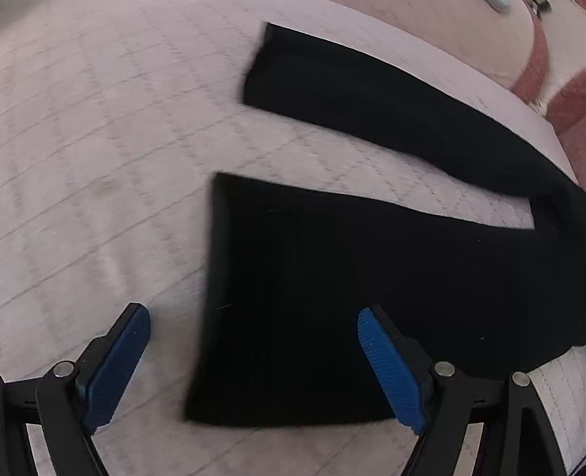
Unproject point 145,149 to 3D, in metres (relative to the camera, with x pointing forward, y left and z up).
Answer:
(0.136, 0.076, 0.046)

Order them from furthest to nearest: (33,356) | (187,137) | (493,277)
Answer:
(493,277) → (187,137) → (33,356)

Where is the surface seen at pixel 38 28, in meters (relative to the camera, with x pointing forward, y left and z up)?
(0.149, 0.239, 0.205)

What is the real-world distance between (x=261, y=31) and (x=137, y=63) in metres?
0.12

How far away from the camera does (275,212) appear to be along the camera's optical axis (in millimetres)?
145

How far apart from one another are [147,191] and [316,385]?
0.383 ft

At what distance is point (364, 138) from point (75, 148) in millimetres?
183

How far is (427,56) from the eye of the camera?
33.2cm

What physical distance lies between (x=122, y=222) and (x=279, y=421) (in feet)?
0.36

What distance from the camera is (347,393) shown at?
11.6cm

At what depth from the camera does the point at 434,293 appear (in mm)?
151

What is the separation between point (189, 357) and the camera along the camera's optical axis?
105 millimetres

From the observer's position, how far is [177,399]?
0.10 meters

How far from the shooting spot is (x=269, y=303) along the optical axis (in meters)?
0.12

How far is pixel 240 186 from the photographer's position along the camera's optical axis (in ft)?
0.48

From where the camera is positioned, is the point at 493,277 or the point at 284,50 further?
the point at 284,50

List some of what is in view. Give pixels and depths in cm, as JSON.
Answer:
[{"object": "quilted cover", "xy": [64, 191], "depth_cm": 11.1}, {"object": "pants", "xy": [378, 287], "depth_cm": 14.3}]

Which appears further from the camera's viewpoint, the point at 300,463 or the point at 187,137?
the point at 187,137
